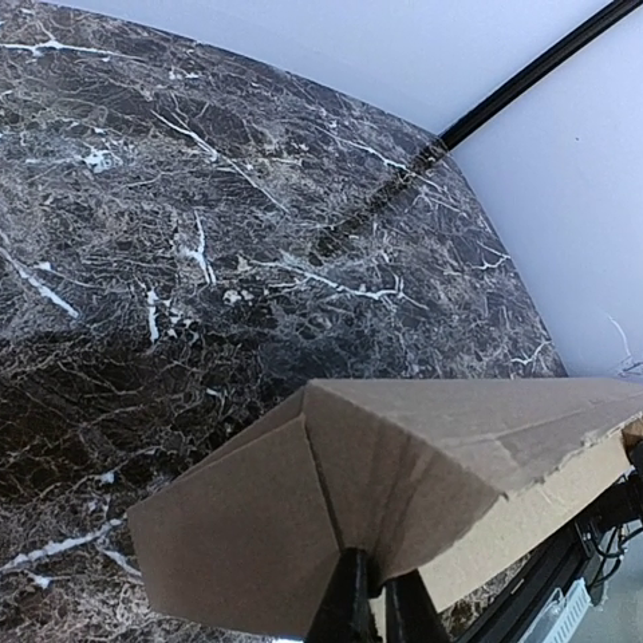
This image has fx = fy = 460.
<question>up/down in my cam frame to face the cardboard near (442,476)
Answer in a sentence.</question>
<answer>I'd say up.</answer>
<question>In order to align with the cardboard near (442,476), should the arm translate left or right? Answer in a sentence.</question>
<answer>It's right for the cardboard near (442,476).</answer>
